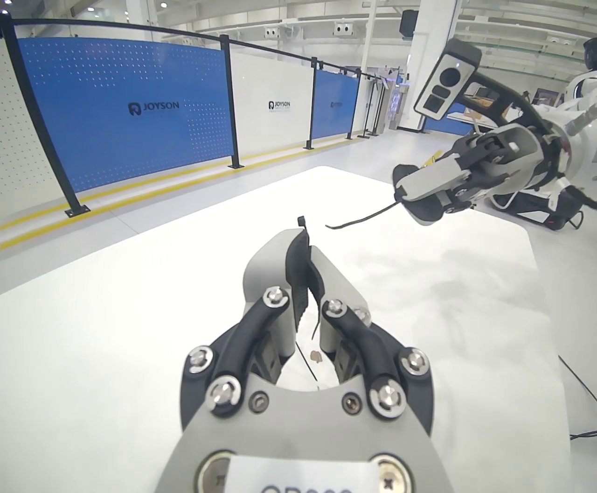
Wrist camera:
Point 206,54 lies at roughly 5.9 ft from the camera.
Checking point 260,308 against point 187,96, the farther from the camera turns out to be point 187,96.
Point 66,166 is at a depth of 4.5 ft.
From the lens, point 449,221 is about 1.6 ft away.
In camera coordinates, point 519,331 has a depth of 0.8 ft.
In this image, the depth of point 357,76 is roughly 11.7 ft.
